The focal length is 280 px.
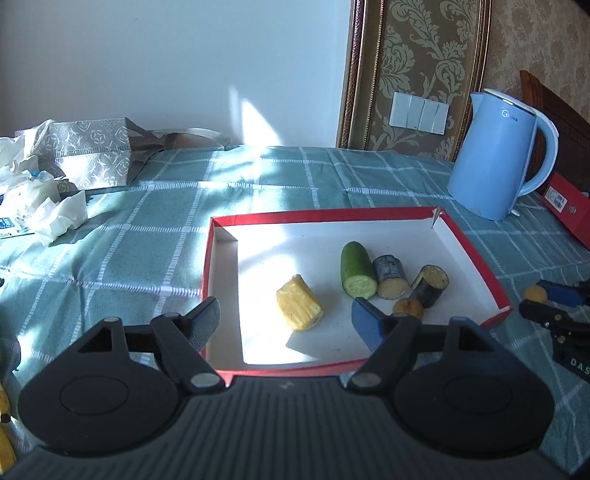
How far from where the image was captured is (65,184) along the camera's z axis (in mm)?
369

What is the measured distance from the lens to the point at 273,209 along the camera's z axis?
38.5cm

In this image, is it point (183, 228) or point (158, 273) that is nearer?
point (158, 273)

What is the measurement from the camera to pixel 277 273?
0.947ft

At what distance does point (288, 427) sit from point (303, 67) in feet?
2.273

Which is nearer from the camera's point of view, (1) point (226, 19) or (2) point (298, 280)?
(2) point (298, 280)

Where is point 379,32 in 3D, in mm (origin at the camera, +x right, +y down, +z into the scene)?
(208, -451, 467)

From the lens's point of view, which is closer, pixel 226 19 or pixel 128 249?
pixel 128 249

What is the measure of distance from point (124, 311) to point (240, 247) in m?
0.150

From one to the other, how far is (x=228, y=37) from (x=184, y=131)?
0.912 ft

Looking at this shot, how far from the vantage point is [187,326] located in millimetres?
103

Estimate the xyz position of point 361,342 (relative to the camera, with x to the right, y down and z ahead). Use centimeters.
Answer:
(6.8, 9.7, 22.8)

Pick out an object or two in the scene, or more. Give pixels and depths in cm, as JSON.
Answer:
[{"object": "tray", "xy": [475, 254], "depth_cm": 28.3}]

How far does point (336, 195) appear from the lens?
0.424m

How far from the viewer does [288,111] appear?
661 millimetres

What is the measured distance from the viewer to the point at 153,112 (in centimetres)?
62.3

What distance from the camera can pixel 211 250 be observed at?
28.4 centimetres

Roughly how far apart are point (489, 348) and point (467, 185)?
476 mm
